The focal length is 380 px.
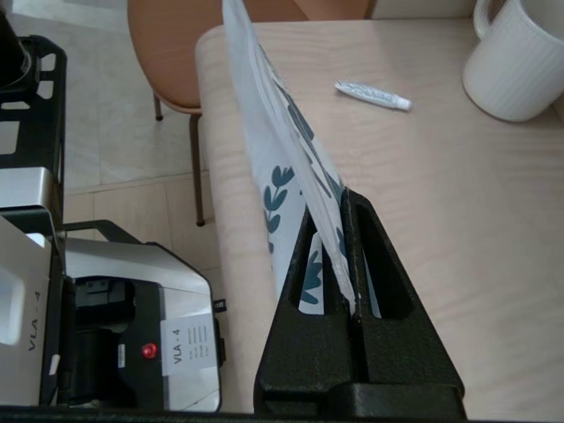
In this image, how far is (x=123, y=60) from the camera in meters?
1.437

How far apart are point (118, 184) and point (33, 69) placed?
701 mm

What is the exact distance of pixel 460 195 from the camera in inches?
12.86

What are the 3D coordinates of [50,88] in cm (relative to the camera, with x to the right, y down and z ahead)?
(-31.7, -17.0, 54.3)

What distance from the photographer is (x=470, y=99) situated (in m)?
0.378

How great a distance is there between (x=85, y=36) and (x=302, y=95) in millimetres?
1466

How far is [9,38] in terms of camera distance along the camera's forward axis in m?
0.483

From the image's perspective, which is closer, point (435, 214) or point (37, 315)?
point (435, 214)

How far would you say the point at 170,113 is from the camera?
4.386 feet

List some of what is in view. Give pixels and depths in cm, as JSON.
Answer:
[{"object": "tube", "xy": [372, 95], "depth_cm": 35.7}]

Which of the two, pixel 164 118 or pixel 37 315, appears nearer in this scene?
pixel 37 315

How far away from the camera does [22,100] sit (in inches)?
20.53

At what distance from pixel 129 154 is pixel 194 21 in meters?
0.561

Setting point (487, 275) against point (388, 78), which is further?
point (388, 78)

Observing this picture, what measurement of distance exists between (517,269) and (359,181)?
0.149 metres

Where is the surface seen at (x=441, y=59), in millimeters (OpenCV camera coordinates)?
(173, -165, 400)

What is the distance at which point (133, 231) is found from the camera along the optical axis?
1134mm

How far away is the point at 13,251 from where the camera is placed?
0.372 metres
